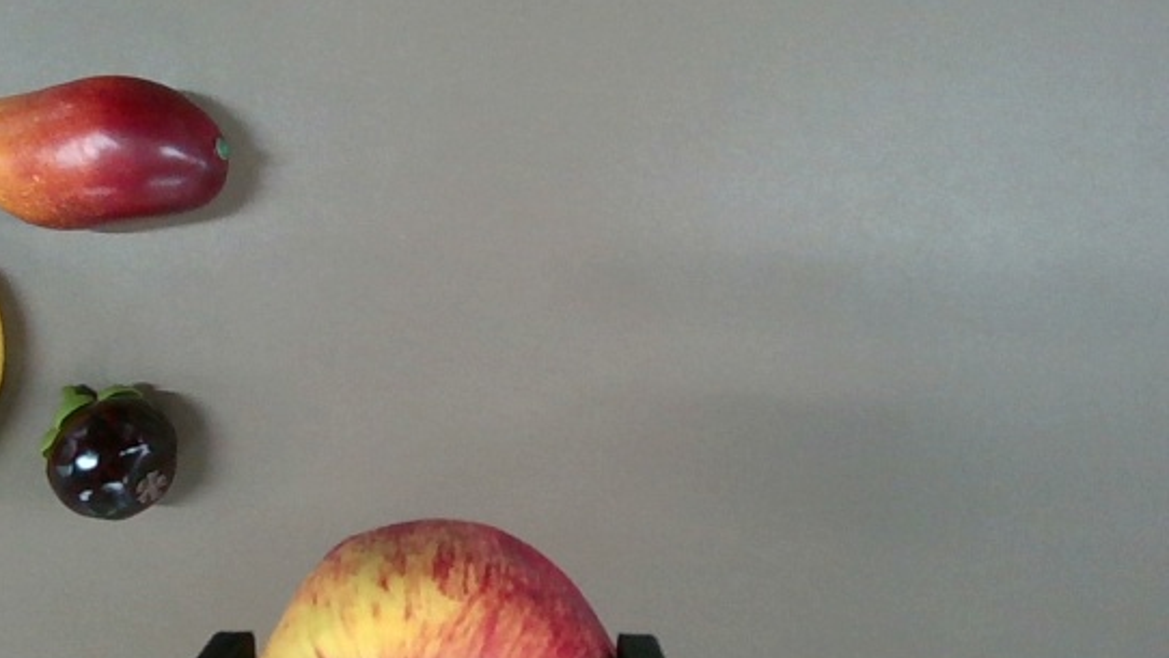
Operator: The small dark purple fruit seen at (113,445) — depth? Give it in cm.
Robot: approx. 39.2 centimetres
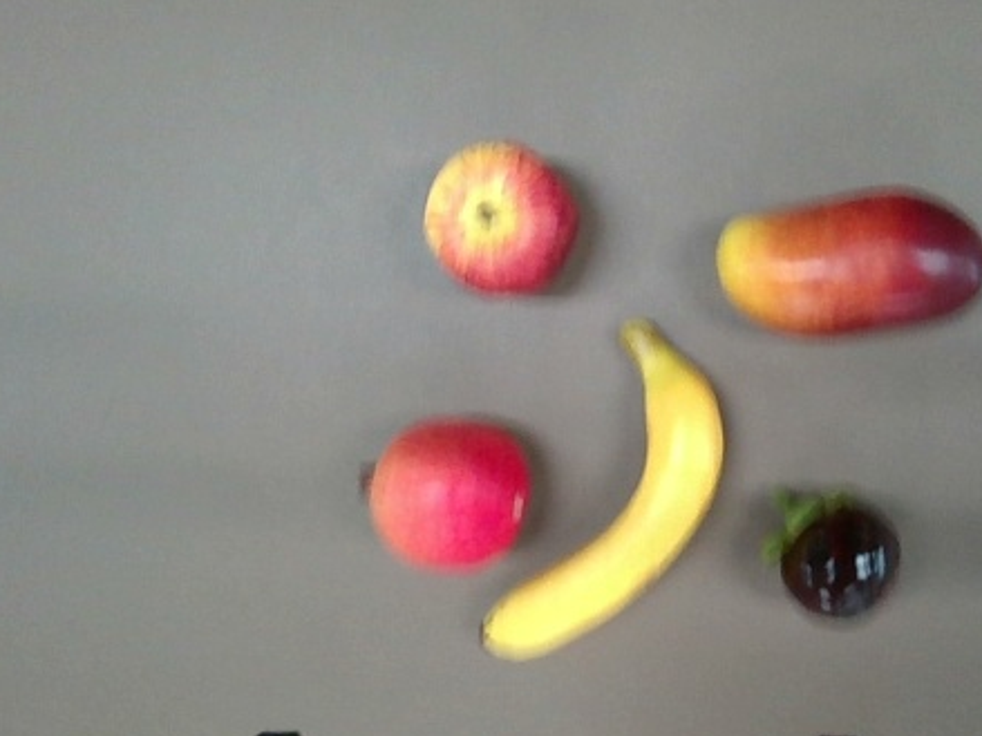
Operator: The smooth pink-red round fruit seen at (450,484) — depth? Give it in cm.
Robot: approx. 41.5 centimetres
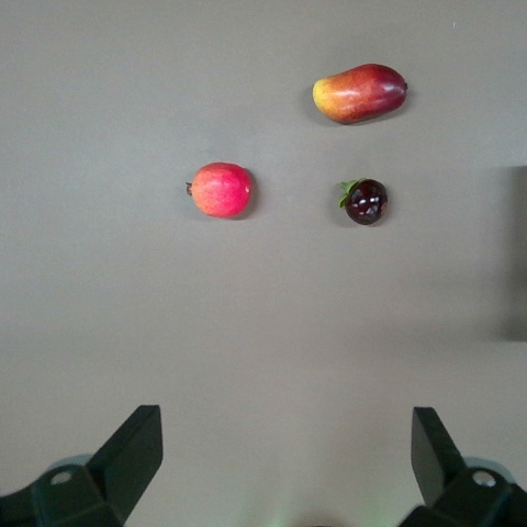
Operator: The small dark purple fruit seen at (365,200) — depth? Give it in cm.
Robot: approx. 56.1 centimetres
